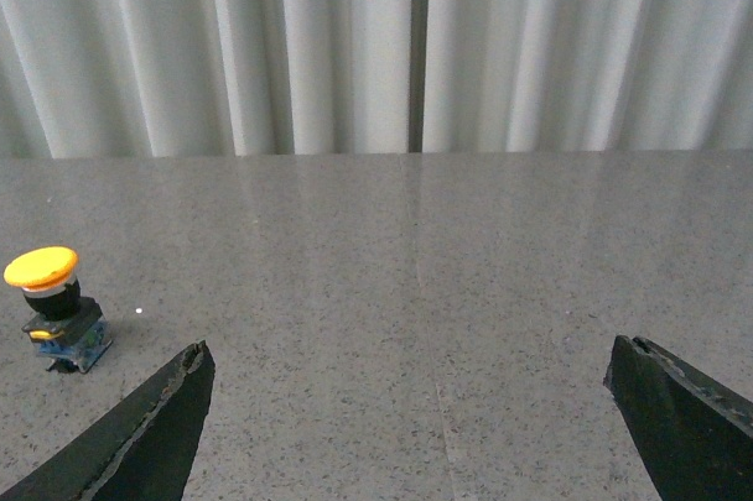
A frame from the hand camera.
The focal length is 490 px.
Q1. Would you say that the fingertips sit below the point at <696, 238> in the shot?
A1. yes

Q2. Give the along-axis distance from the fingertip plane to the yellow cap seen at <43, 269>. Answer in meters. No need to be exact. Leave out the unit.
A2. 0.17

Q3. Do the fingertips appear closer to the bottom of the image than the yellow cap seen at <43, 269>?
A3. yes

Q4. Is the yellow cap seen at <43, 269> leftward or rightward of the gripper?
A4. left

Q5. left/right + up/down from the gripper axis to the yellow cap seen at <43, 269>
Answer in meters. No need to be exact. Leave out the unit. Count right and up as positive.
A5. -0.19, -0.09

